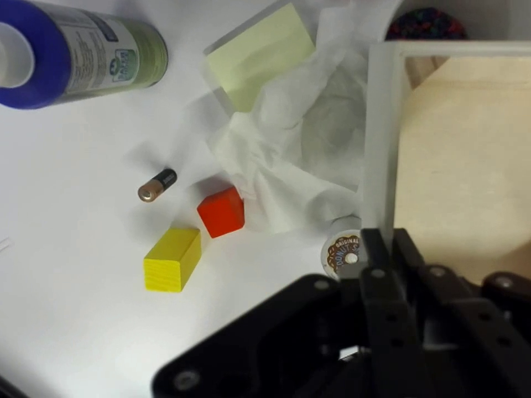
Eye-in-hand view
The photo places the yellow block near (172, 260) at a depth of 12in.
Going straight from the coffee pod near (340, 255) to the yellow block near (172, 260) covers 5in.
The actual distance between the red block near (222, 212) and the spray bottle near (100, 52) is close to 6in.
